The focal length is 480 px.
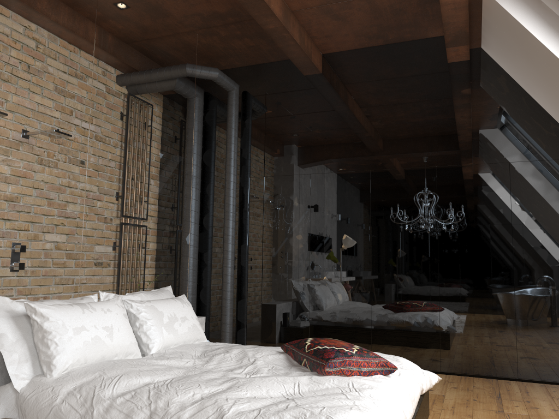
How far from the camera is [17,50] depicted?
9.90 feet

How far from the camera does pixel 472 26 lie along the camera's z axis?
4402 mm

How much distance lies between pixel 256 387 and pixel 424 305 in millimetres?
2857

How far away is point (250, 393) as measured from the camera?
225 centimetres

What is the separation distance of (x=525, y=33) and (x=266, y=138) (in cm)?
283

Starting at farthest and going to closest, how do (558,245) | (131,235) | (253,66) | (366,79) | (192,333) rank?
(253,66) > (366,79) > (558,245) > (131,235) > (192,333)

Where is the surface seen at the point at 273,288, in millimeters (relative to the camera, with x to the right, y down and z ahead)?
(-63, 870, 5339)

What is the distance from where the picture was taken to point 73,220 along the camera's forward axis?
3400 millimetres

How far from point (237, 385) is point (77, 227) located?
180 centimetres

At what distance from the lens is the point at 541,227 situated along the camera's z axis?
443cm

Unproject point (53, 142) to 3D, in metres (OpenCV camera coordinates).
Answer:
(-1.52, -0.45, 3.26)

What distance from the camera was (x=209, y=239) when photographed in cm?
571

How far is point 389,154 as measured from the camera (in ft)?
16.5

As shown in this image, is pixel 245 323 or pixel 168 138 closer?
pixel 168 138

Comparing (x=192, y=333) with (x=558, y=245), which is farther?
(x=558, y=245)

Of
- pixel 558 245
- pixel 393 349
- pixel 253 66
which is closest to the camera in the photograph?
pixel 558 245

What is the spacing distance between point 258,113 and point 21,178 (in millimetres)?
3120

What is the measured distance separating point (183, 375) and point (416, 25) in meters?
3.92

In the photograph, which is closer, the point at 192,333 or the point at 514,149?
the point at 192,333

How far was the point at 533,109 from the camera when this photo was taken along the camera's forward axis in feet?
15.0

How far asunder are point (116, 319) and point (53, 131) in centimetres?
135

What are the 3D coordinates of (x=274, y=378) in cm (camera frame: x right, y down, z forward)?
(-3, 87, 248)

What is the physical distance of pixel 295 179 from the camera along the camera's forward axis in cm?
539
